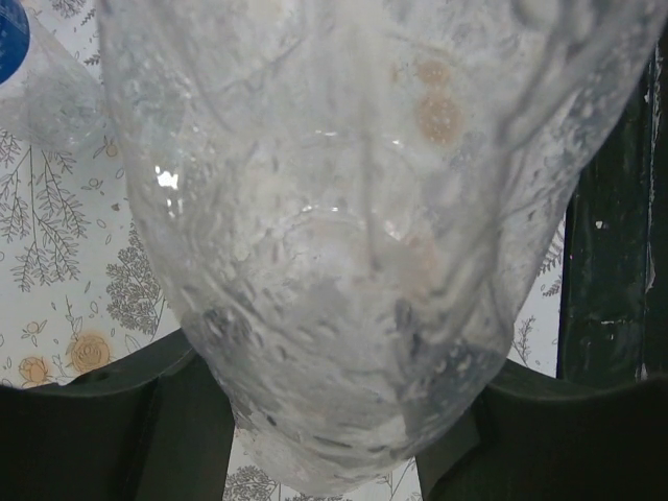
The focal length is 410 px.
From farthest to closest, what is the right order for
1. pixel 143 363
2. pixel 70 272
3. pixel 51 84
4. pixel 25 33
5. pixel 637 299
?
pixel 637 299 → pixel 70 272 → pixel 51 84 → pixel 25 33 → pixel 143 363

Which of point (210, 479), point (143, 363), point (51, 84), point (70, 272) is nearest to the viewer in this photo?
point (143, 363)

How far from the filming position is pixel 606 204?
326 millimetres

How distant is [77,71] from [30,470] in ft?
0.943

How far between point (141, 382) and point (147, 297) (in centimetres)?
24.1

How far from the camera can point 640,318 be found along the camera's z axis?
0.322m

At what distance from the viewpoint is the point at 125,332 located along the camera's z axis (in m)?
0.291

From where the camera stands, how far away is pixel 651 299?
0.322 meters

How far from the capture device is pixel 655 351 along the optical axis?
0.321 metres

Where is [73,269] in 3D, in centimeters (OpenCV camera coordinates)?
(-18.0, 1.1, 28.9)

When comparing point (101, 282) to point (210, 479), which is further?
point (101, 282)

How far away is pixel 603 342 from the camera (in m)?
0.321

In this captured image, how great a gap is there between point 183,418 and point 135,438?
0.019m

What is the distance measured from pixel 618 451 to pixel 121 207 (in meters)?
0.312

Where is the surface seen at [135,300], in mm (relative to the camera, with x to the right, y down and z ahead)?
(-137, 33, 292)

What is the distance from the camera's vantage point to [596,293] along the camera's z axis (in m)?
0.322

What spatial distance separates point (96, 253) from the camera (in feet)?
0.954

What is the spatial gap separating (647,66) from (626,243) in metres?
0.147

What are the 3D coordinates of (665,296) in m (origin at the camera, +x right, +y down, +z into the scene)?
(0.271, 0.034, 0.323)

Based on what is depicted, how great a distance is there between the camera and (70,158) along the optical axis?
11.49 inches

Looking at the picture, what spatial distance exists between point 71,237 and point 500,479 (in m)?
0.311

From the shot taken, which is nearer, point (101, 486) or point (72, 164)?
point (101, 486)
